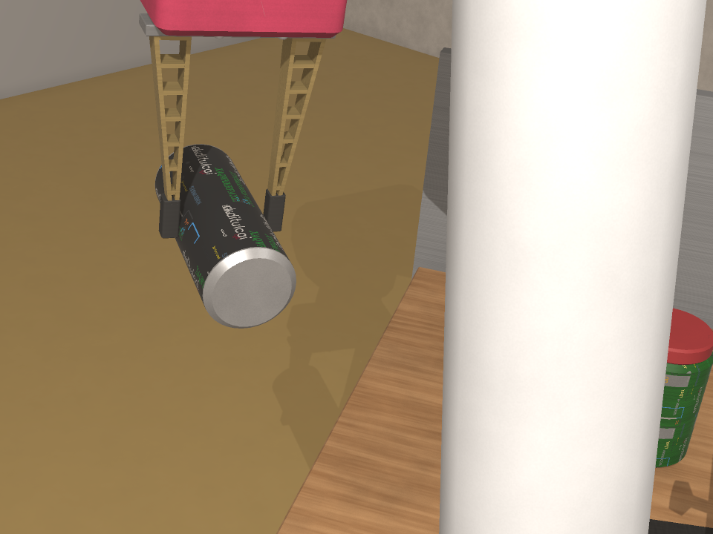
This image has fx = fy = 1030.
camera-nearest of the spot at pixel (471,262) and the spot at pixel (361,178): the spot at pixel (471,262)
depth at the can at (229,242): 56 centimeters
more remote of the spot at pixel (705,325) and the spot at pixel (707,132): the spot at pixel (707,132)
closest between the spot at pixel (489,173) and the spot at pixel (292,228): the spot at pixel (489,173)
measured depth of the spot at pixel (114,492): 180 centimeters
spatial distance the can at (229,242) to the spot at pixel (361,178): 255 centimeters
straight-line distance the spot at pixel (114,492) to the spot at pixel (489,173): 160 centimeters
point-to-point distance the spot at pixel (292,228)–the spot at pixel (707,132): 178 centimeters
